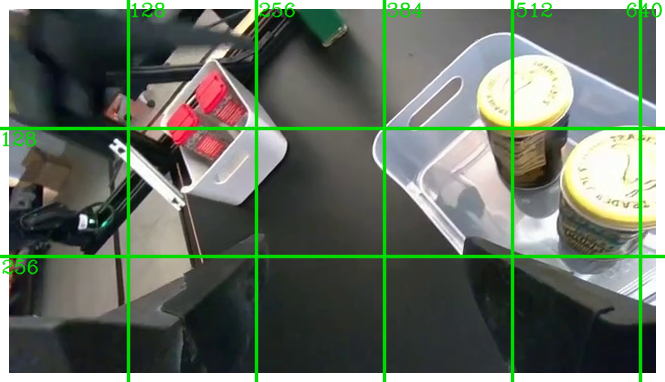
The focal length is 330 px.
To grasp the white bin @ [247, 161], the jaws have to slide left.
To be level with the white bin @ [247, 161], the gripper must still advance 0.288 meters.
